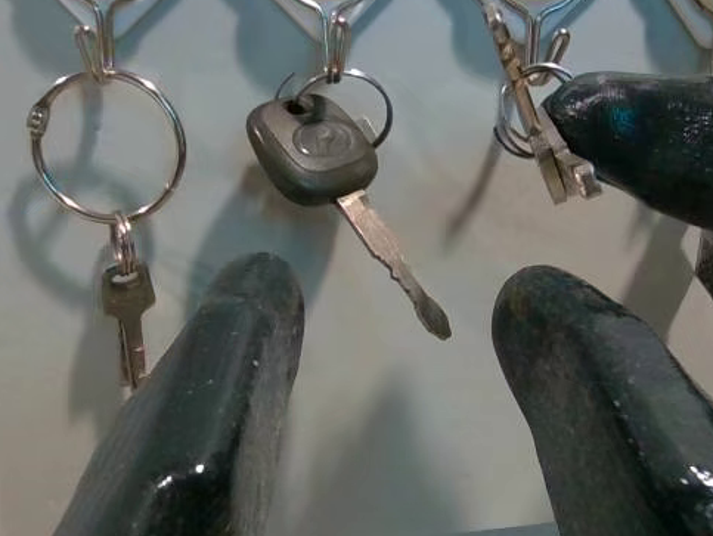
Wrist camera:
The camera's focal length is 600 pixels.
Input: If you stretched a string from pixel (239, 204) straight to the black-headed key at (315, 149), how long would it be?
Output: 0.035 meters
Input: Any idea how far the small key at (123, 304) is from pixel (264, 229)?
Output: 0.046 meters
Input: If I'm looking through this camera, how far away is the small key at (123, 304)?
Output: 0.170 meters
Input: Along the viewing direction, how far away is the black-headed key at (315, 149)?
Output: 0.153 meters
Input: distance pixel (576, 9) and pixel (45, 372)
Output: 0.196 meters
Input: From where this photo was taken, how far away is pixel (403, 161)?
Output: 0.179 meters
